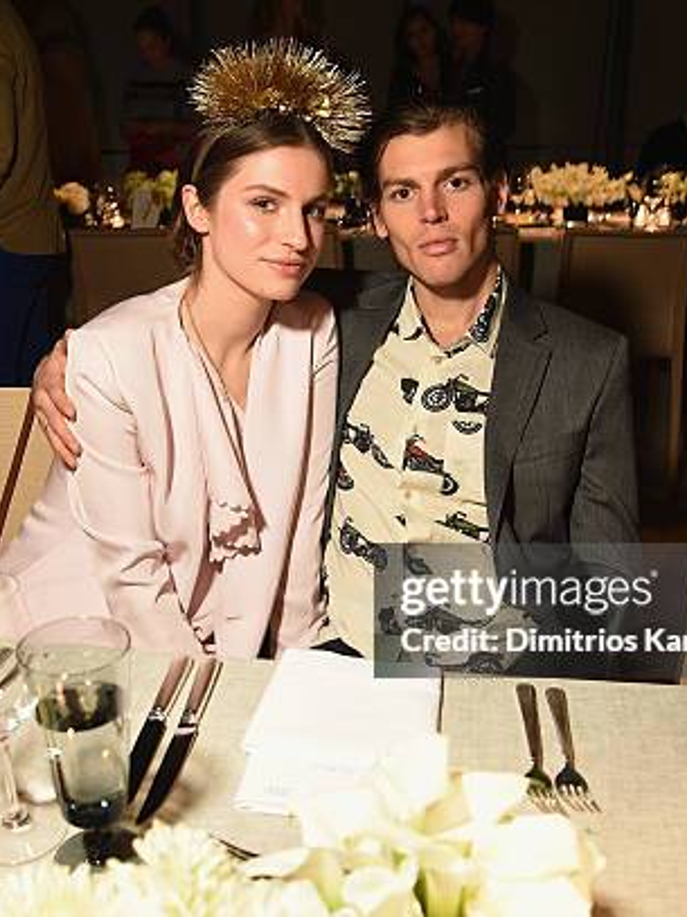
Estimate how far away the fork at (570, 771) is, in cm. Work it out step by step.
Edges: (545, 688), (581, 811)
Real span ~ 13.9 cm
Span in pixels = sqrt((581 - 545)**2 + (811 - 688)**2) = 128 px
Focal length ~ 1000 px
Distance from the camera = focal length * real span / span in pixels = 1000 * 13.9 / 128 = 108.6 cm
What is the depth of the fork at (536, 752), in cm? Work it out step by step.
Edges: (520, 683), (545, 810)
Real span ~ 14.6 cm
Span in pixels = sqrt((545 - 520)**2 + (810 - 683)**2) = 129 px
Distance from the camera = focal length * real span / span in pixels = 1000 * 14.6 / 129 = 113.2 cm
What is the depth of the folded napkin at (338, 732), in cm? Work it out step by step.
Edges: (245, 733), (436, 732)
Real span ~ 22.3 cm
Span in pixels = sqrt((436 - 245)**2 + (733 - 732)**2) = 191 px
Distance from the camera = focal length * real span / span in pixels = 1000 * 22.3 / 191 = 116.8 cm
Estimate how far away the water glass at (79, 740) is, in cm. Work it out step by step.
Edges: (88, 617), (87, 861)
Real span ~ 23.7 cm
Span in pixels = sqrt((88 - 87)**2 + (861 - 617)**2) = 244 px
Distance from the camera = focal length * real span / span in pixels = 1000 * 23.7 / 244 = 97.1 cm
